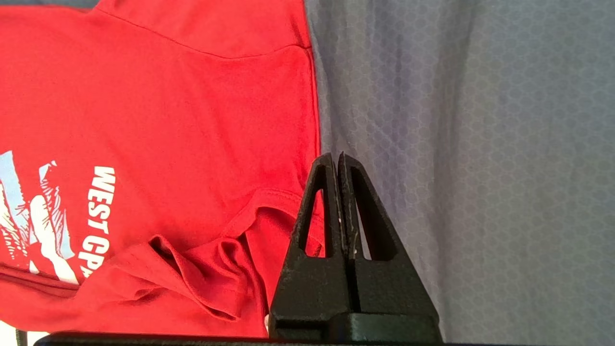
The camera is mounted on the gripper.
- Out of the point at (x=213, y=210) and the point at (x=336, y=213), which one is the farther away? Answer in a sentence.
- Between the point at (x=213, y=210) and the point at (x=336, y=213), the more distant from the lens is the point at (x=213, y=210).
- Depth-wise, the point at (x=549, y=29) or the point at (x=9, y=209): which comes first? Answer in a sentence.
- Depth-wise, of the point at (x=549, y=29) and the point at (x=9, y=209), the nearer is the point at (x=549, y=29).
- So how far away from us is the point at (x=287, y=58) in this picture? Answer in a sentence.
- In camera coordinates, the point at (x=287, y=58) has a depth of 21.8 cm.
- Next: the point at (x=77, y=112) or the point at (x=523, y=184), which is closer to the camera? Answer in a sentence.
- Of the point at (x=77, y=112) and the point at (x=523, y=184), the lower depth value goes to the point at (x=523, y=184).
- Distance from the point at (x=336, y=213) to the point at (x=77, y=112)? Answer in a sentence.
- The point at (x=77, y=112) and the point at (x=336, y=213) are 29.3 cm apart.
